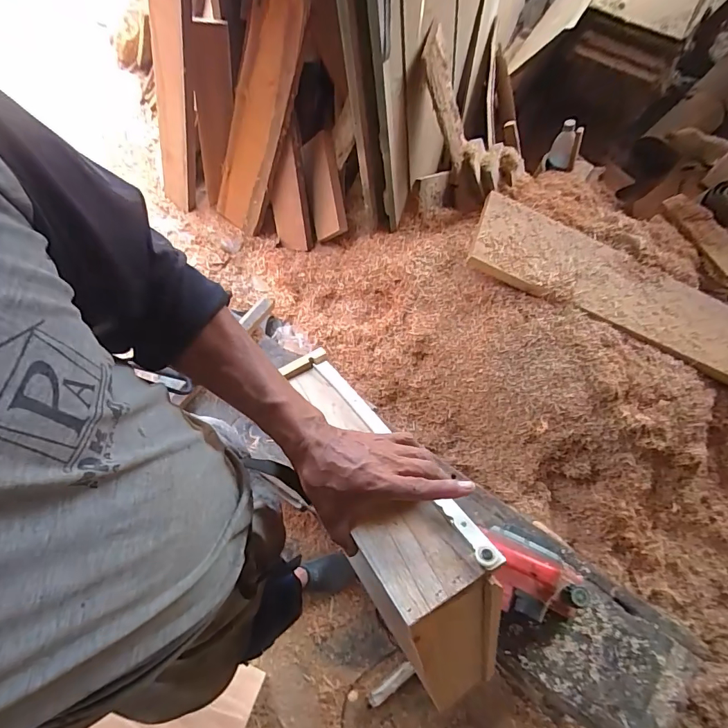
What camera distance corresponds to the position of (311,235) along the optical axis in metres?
1.65

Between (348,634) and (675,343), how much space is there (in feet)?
4.29

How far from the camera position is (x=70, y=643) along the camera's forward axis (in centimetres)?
20.6

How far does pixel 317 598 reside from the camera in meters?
1.22

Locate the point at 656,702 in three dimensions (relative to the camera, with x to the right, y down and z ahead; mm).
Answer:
(589, 687, 799)

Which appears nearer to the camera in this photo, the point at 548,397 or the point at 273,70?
the point at 548,397

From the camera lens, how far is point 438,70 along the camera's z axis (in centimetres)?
115.6

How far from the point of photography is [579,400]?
3.767 feet

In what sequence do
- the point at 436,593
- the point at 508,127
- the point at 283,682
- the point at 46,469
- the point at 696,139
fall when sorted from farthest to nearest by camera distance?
the point at 696,139 → the point at 508,127 → the point at 283,682 → the point at 436,593 → the point at 46,469

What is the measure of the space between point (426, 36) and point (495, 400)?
94.9 centimetres

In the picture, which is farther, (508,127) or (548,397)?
(508,127)

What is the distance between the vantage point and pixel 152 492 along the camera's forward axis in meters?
0.26

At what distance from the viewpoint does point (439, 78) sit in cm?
117.0

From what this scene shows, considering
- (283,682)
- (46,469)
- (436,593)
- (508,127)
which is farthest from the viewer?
(508,127)

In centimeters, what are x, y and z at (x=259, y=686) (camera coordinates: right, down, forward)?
(-29.5, 90.9, 107.0)

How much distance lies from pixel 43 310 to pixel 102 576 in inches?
5.84

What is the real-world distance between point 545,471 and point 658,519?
1.329ft

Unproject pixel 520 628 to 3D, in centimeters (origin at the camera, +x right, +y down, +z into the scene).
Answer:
(31.7, 54.2, 80.9)

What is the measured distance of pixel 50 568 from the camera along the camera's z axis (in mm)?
192

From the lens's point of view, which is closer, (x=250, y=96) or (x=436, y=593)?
(x=436, y=593)

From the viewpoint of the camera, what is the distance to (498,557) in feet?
1.12

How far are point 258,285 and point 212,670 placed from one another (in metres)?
1.35

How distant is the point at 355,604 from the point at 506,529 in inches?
25.80
